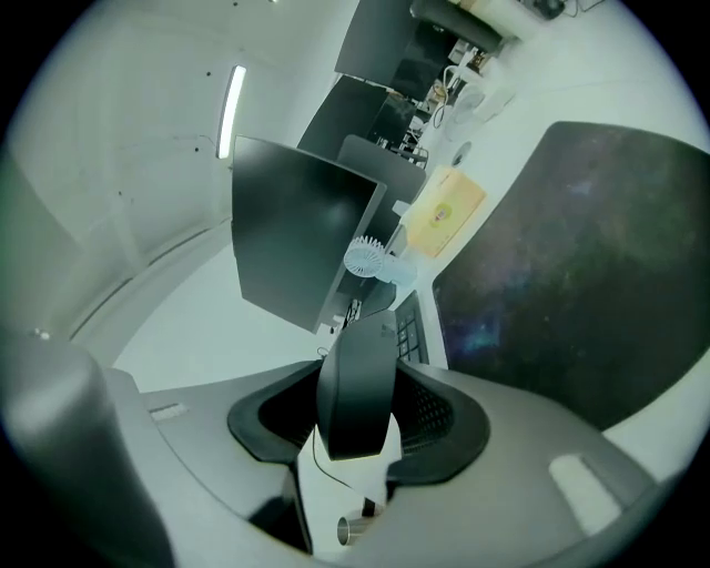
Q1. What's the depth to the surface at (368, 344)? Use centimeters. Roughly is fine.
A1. 9 centimetres, roughly.

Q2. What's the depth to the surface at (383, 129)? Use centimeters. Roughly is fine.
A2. 52 centimetres, roughly.

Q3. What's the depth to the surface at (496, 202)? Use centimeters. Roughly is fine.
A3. 15 centimetres, roughly.

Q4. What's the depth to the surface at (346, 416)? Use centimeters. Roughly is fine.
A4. 7 centimetres, roughly.

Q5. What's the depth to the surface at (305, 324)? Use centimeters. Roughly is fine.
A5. 57 centimetres, roughly.

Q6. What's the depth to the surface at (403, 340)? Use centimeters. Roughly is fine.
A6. 21 centimetres, roughly.

